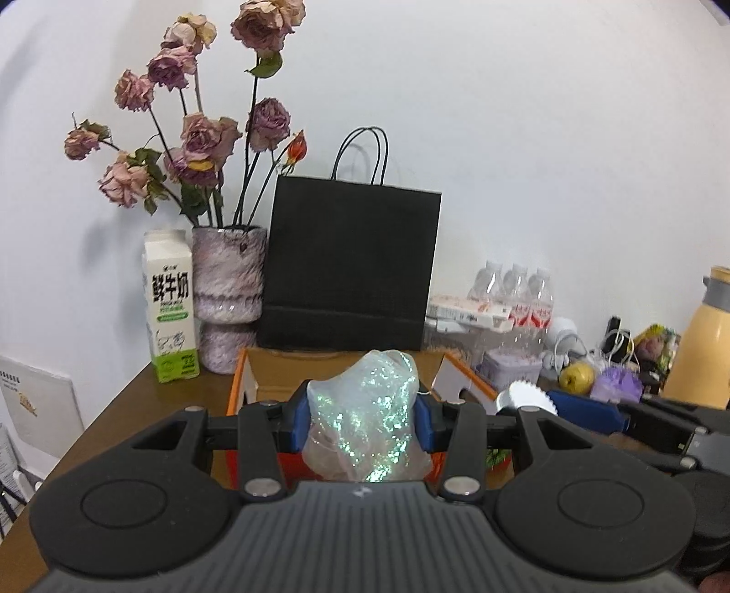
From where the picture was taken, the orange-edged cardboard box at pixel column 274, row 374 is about 50cm away.
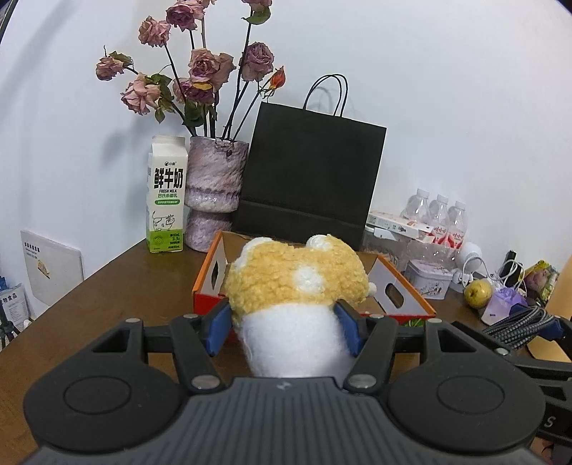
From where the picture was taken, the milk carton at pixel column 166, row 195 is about 48cm away.
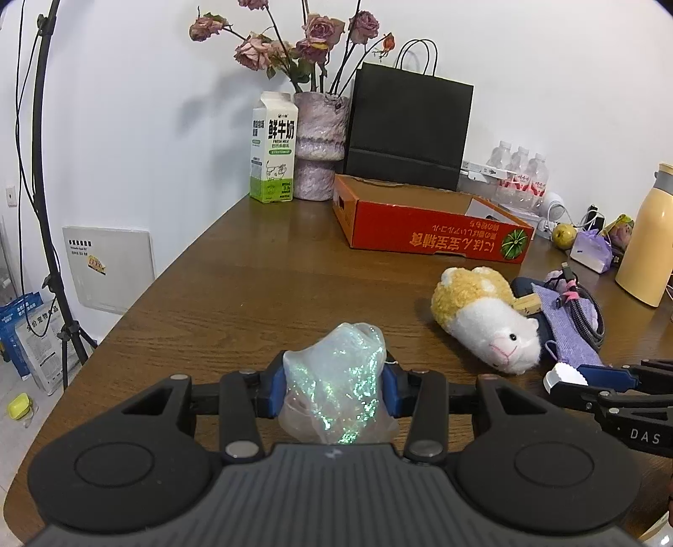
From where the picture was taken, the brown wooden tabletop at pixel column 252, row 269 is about 37cm away.
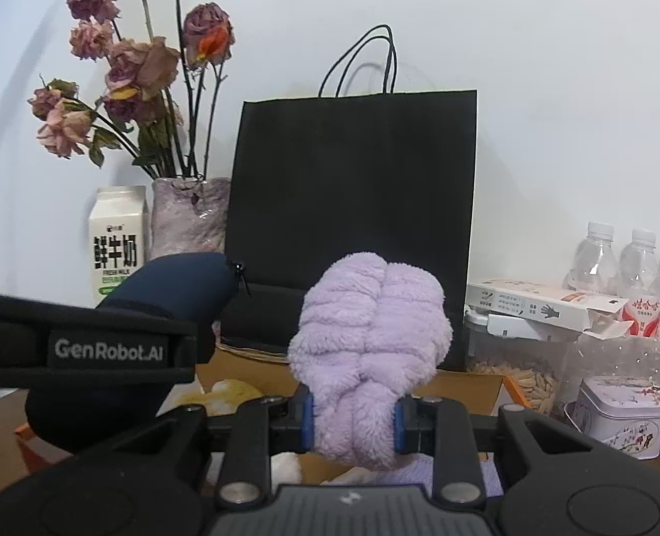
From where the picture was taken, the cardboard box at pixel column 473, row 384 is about 32cm away.
